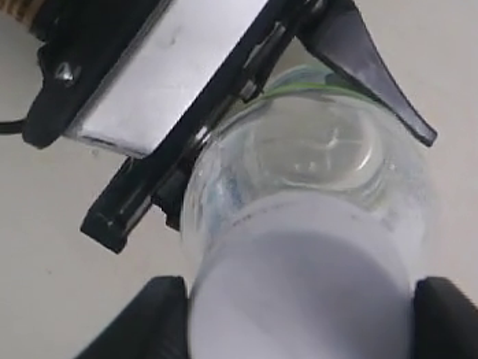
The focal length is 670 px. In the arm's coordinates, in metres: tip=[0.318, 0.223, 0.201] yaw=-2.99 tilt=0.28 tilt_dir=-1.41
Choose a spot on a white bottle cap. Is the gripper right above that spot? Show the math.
White bottle cap: pixel (299, 335)
Going straight down, the gripper lands at: (290, 169)
Offset right in the image ≈ -0.001 m
Offset up in the image ≈ 0.006 m, ignoring height (the point only appears below the landing spot because of the viewpoint)
Image right, in the arm's axes = (cos(yaw), sin(yaw)) = (cos(-2.99), sin(-2.99)) = (-0.989, -0.151)
Image up, in the arm's axes = (-sin(yaw), cos(yaw)) = (0.151, -0.989)
Move = offset right × image right + offset up × image up = -0.001 × (-0.989, -0.151) + 0.006 × (0.151, -0.989) = (0.002, -0.006) m
New position = tip + move = (0.318, 0.223) + (0.002, -0.006) = (0.320, 0.217) m
Length of the move = √(0.002² + (-0.006)²) = 0.006 m
Lined up (within 0.02 m)? 0.006 < 0.02, so yes
